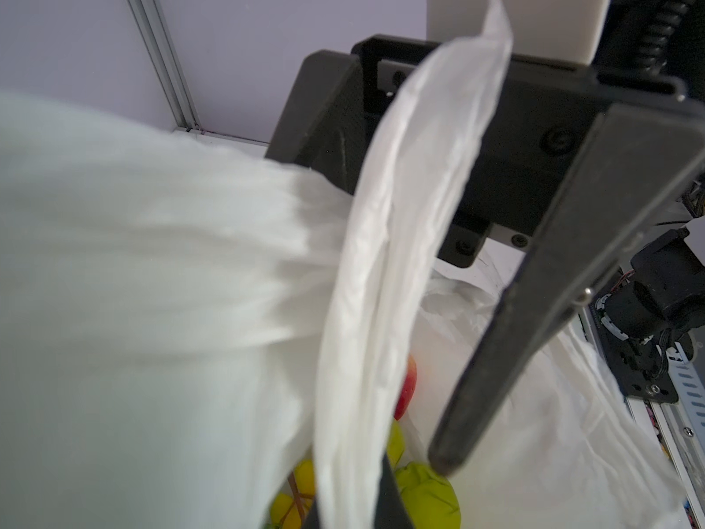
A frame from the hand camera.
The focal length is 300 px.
Which is the far one, the point at 595,329 or the point at 641,267?
A) the point at 595,329 B) the point at 641,267
Answer: A
Range to the point at 691,418?
A) 1.215 m B) 0.654 m C) 0.352 m
Answer: C
How much farther from the camera is the point at 336,107 than the point at 388,486?
A) 0.024 m B) 0.046 m C) 0.086 m D) 0.013 m
Answer: A
How far does the camera sit from the point at 164,94?
A) 0.555 m B) 2.375 m C) 1.463 m D) 0.901 m
Answer: A
I'm wondering how far the point at 691,418 is from the point at 641,267.
A) 0.186 m B) 0.091 m C) 0.044 m
Answer: A
distance from camera to the point at 704,485?
A) 0.620 m B) 0.316 m
Answer: B
